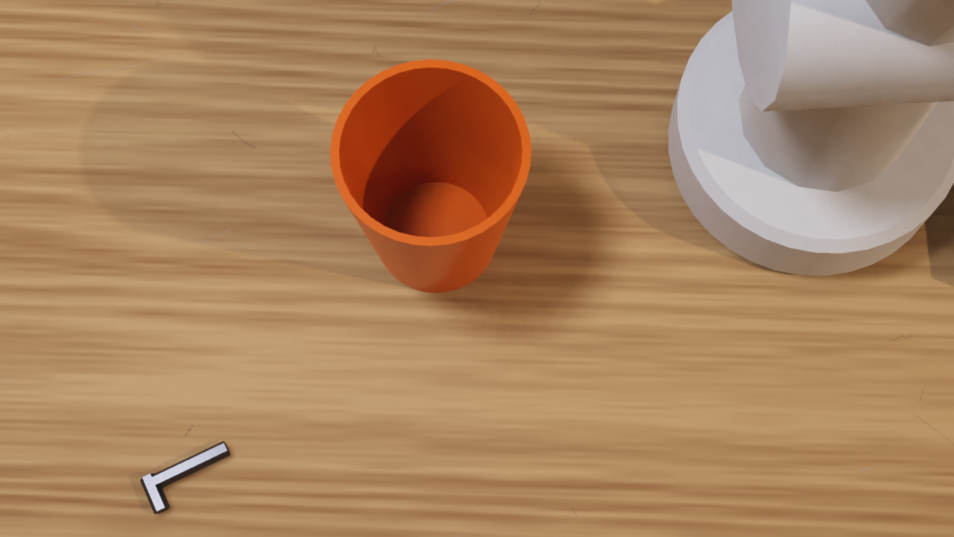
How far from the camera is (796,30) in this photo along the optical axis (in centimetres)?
41.5

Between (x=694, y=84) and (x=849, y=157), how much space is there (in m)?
0.07

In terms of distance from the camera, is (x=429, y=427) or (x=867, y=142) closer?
(x=867, y=142)

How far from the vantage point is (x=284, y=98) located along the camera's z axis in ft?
1.94

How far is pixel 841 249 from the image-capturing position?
539 mm

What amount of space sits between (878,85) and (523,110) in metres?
0.19

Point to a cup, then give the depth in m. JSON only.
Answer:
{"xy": [431, 169], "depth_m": 0.567}

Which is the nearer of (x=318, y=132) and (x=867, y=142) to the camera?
(x=867, y=142)

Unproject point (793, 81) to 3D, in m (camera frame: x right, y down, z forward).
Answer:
(0.092, -0.055, 0.429)

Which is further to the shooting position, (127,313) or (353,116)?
(127,313)

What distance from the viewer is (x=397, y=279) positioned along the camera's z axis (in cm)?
56.6

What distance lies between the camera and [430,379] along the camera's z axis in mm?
556

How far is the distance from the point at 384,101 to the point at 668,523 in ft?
0.61

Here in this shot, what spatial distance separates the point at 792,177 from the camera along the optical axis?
53.9cm

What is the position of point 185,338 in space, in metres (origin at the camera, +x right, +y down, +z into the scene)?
(-0.111, 0.027, 0.561)

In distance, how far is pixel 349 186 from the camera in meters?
0.50

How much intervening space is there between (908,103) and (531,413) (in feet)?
0.60

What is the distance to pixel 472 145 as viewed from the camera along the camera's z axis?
54.2 cm
